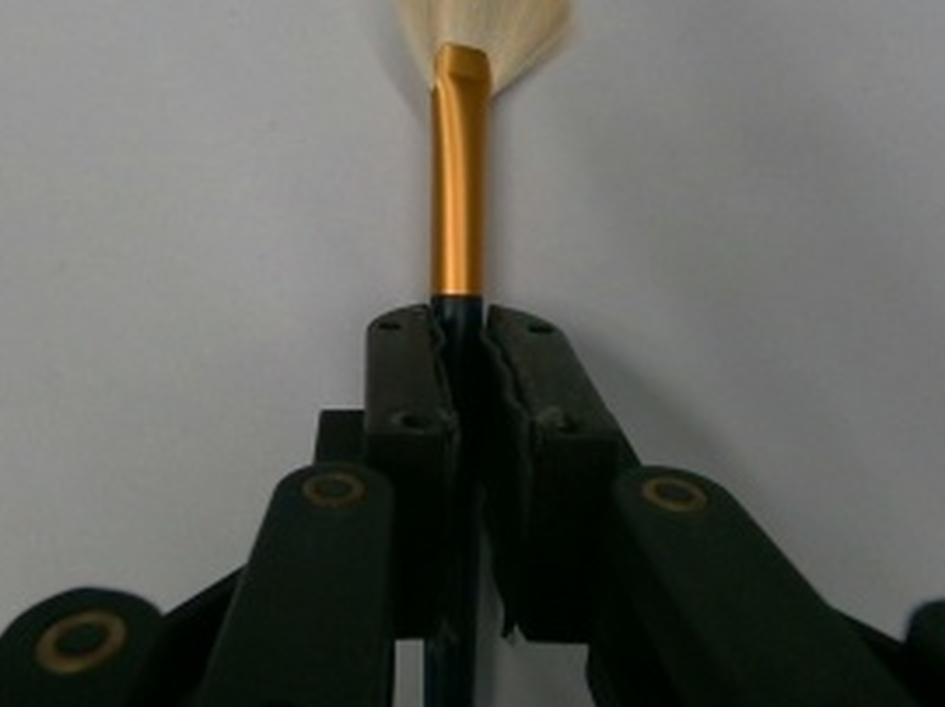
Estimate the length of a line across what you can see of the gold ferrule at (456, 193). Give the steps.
Actual span ≈ 3.1 cm
Edges: (452, 291), (464, 46)
Span in the image = √((464 - 452)² + (291 - 46)²) = 245 px
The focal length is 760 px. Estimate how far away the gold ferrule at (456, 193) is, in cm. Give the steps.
Depth = focal length × actual span / span in the image = 760 × 3.1 / 245 = 9.6 cm
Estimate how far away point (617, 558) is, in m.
0.066
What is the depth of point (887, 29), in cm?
10.5
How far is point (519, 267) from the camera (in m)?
0.105
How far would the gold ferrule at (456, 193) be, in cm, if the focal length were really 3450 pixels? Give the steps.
Depth = focal length × actual span / span in the image = 3450 × 3.1 / 245 = 43.7 cm
